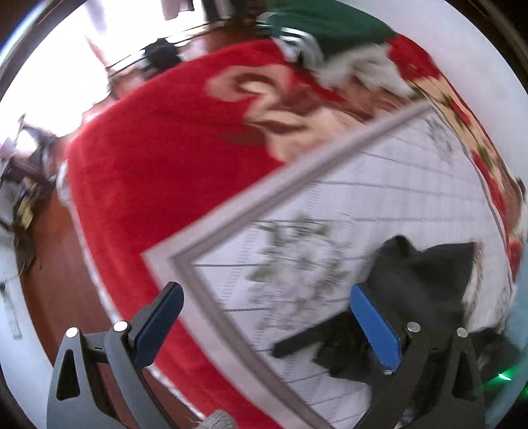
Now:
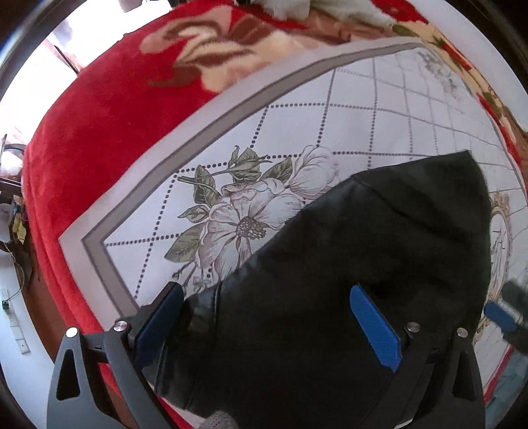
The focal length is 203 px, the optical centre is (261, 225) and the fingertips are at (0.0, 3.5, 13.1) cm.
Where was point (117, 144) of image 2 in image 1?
[199, 184]
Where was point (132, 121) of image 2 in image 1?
[211, 167]
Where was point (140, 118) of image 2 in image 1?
[218, 166]
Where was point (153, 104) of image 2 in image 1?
[230, 157]
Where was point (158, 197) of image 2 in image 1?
[242, 237]
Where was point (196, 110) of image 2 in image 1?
[267, 173]
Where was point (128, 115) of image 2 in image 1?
[207, 159]
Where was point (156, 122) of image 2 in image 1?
[234, 174]
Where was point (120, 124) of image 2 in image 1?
[200, 166]
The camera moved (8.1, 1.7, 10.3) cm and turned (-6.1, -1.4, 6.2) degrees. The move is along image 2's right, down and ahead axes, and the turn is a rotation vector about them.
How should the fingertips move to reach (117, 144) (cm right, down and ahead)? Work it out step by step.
Match in image 1: (199, 184)
Lens distortion: too large to triangulate
Depth ≈ 18.7 cm
Right of the camera ≈ -17.6 cm
Down from the camera ≈ -10.0 cm
Offset = (right, down, depth) − fingertips = (-17.6, -10.0, 18.7) − (0.0, 3.5, 13.1) = (-17.6, -13.5, 5.6) cm
If I closed now, would that point be between the fingertips? no
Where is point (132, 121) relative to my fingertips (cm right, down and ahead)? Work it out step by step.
Match in image 1: (211, 167)
Lens distortion: too large to triangulate
Depth ≈ 19.0 cm
Right of the camera ≈ -16.0 cm
Down from the camera ≈ -12.9 cm
Offset = (right, down, depth) − fingertips = (-16.0, -12.9, 19.0) − (0.0, 3.5, 13.1) = (-16.0, -16.4, 5.9) cm
If I closed now, would that point be between the fingertips? no
